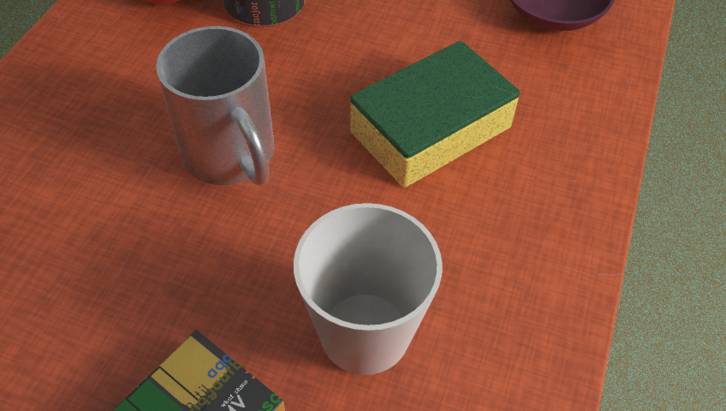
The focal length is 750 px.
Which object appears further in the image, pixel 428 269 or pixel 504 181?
pixel 504 181

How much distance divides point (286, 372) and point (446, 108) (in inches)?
8.80

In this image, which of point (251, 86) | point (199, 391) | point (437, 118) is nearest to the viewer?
point (199, 391)

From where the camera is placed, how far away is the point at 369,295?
19.57 inches

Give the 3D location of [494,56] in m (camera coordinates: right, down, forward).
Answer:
(0.113, -0.129, 0.643)

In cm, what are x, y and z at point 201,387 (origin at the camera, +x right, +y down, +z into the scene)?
(-9.3, 10.5, 43.2)

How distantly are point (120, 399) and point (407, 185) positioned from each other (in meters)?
0.245

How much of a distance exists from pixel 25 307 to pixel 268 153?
198mm

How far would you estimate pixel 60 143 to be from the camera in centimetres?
57.7

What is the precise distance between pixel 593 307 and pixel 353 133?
0.221 metres

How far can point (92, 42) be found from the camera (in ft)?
2.116

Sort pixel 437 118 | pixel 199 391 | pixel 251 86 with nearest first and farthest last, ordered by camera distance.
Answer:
pixel 199 391 < pixel 251 86 < pixel 437 118

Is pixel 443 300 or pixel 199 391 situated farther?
pixel 443 300

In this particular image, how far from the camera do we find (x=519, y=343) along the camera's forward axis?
0.483 metres

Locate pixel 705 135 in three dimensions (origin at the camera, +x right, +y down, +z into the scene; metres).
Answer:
(0.833, -0.170, 1.819)

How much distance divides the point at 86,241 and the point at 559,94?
38.7cm

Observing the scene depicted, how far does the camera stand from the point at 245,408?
1.395 feet

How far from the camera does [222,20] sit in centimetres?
66.4

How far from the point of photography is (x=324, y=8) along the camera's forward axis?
67.6cm

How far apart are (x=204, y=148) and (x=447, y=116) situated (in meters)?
0.176

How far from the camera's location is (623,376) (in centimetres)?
144.4

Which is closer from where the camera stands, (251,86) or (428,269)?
(428,269)

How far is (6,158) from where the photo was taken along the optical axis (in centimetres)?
56.7
